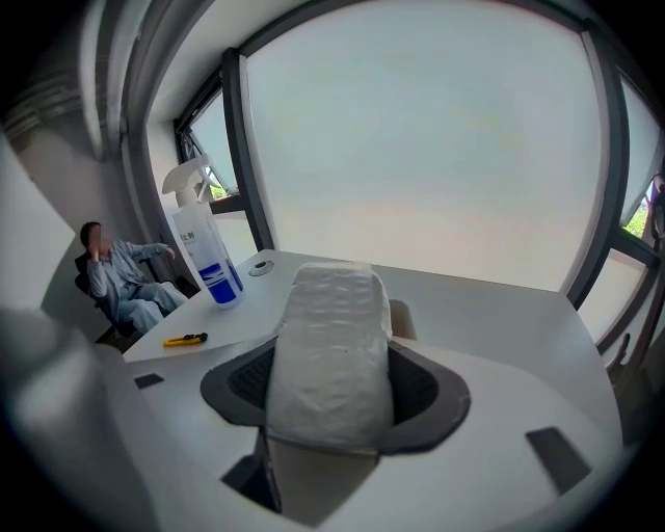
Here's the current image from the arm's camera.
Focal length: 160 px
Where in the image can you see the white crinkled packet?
330,349

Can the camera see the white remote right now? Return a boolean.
False

